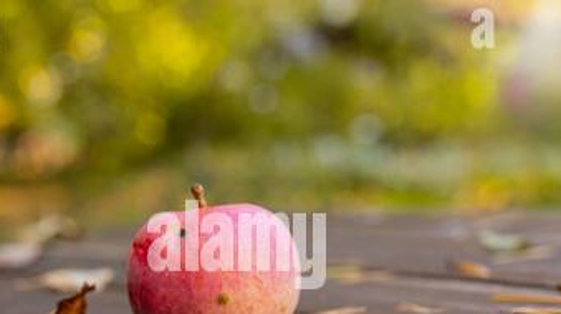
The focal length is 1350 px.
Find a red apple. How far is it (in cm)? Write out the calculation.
Pixel: (214, 276)
Endpoints: (128, 283), (298, 268)
Apparent size = √((298 - 128)² + (283 - 268)²) = 171 px
Physical size ≈ 7.0 cm
Depth = focal length × physical size / apparent size = 1350 × 7.0 / 171 = 55.3 cm
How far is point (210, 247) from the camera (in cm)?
54.4
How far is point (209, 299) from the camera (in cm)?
54.7
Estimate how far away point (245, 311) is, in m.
0.546
